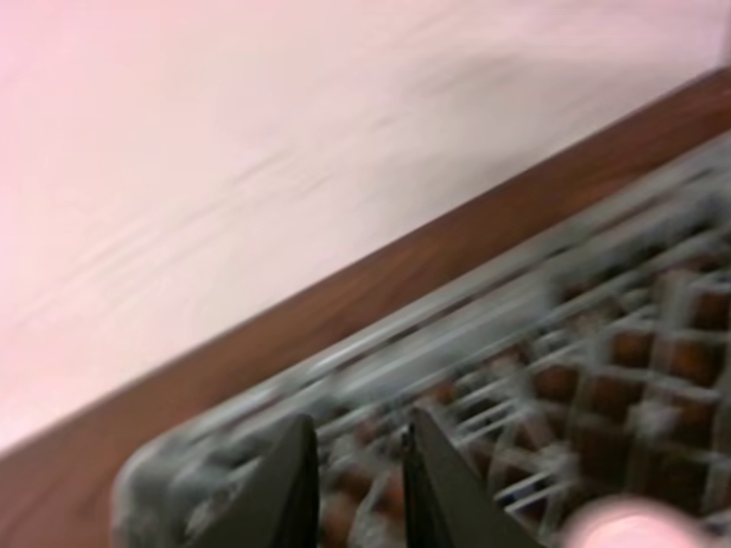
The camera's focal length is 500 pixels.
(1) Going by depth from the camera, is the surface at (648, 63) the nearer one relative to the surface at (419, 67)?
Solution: No.
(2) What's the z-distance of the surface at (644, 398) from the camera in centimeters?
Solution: 31.4
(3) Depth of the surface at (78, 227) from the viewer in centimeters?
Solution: 34.2
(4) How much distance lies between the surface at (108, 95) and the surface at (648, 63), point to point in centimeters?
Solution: 38.9
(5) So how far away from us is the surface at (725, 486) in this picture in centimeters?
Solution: 28.0
